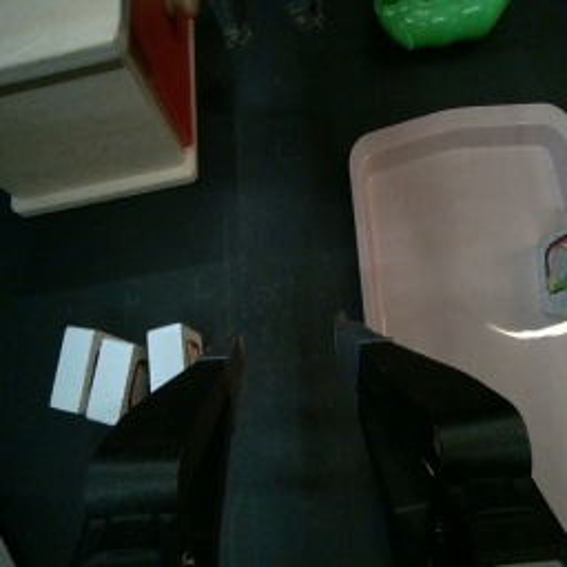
The depth at the white-and-brown block at [125, 370] is 18.8 cm.
The white-and-brown block at [125, 370] and the spot at pixel [537, 258] are 24.1 cm apart.
Straight-line distance, the spot at pixel [277, 306] to the spot at pixel [475, 156]: 14.3 cm.
The spot at pixel [475, 156] lies at roughly 21.7 cm from the camera.
The actual distance between the spot at pixel [539, 167] and the spot at pixel [388, 127] is close to 9.3 cm.
The distance from the camera to the spot at pixel [537, 258] is 20.3 cm.
In the real scene, the spot at pixel [441, 260] and the spot at pixel [277, 140] are separated by 12.0 cm, point to point.
The distance between the camera and the spot at pixel [441, 260] comes out to 20.9 cm.
